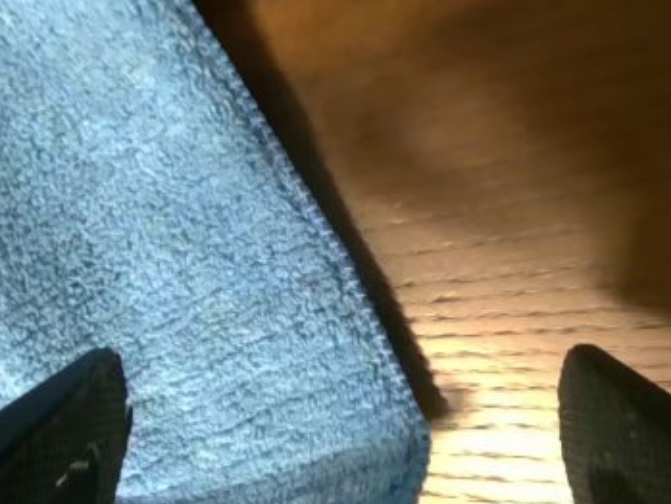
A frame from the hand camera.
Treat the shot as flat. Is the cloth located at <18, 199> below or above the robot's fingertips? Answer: Above.
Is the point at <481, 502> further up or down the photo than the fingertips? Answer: Down.
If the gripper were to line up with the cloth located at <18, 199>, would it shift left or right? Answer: Left.
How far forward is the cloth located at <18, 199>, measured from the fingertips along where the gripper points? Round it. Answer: 0.05 m.
